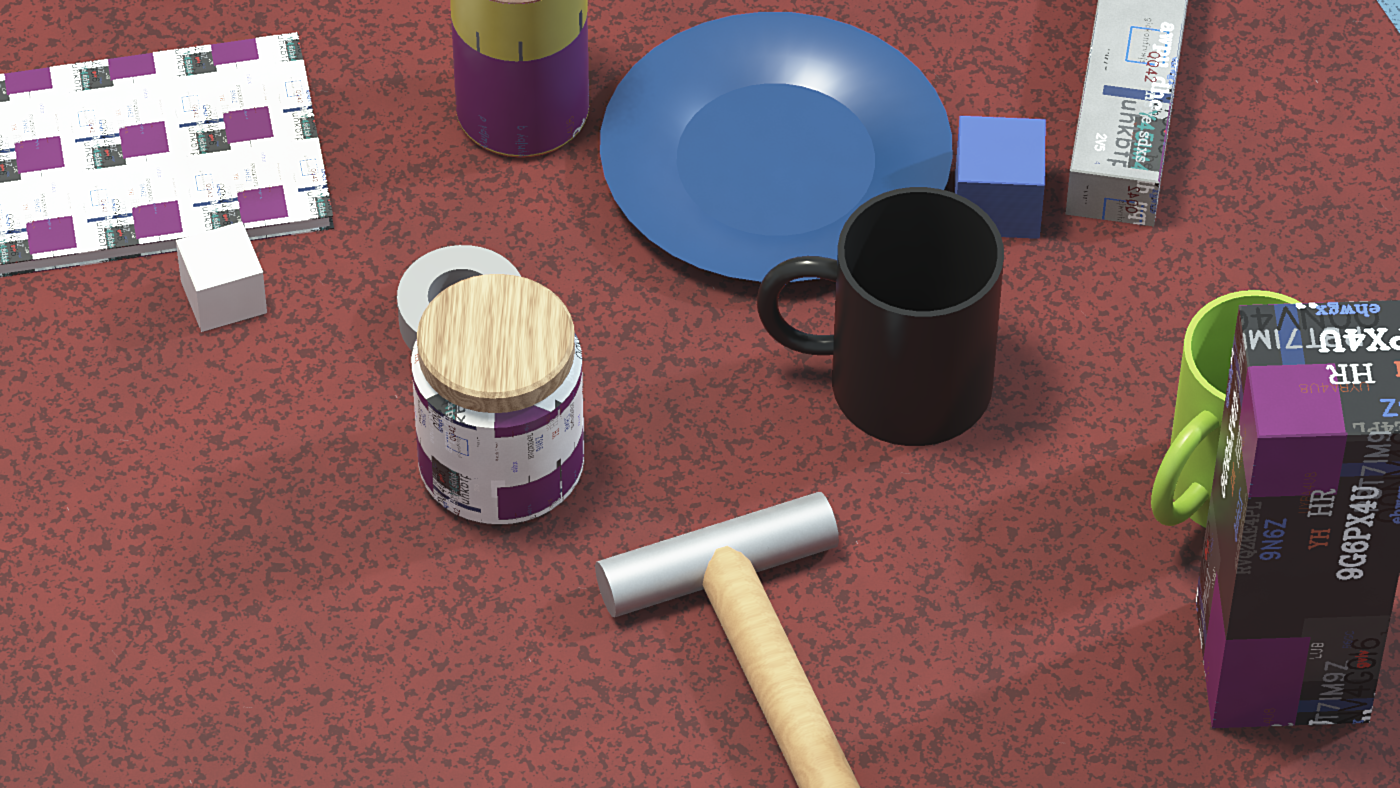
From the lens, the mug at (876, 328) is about 2.29 m away.
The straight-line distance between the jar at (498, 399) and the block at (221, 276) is 0.19 m.
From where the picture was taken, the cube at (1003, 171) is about 2.40 m away.
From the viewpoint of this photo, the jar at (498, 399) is 2.25 m away.
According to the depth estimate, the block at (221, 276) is 2.37 m from the camera.
